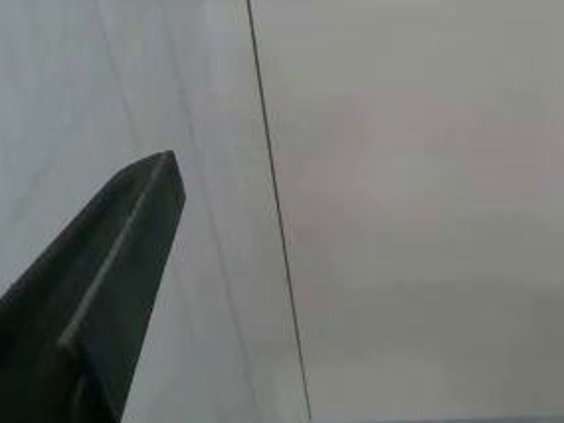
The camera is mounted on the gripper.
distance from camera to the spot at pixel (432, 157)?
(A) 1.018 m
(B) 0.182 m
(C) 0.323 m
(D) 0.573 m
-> (D) 0.573 m
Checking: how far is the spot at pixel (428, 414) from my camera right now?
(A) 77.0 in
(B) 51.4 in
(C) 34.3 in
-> (C) 34.3 in
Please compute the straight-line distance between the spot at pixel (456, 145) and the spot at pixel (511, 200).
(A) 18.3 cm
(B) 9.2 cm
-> (B) 9.2 cm
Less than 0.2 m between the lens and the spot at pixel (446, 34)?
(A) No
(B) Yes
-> (A) No
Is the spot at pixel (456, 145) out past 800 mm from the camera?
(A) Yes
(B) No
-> (B) No
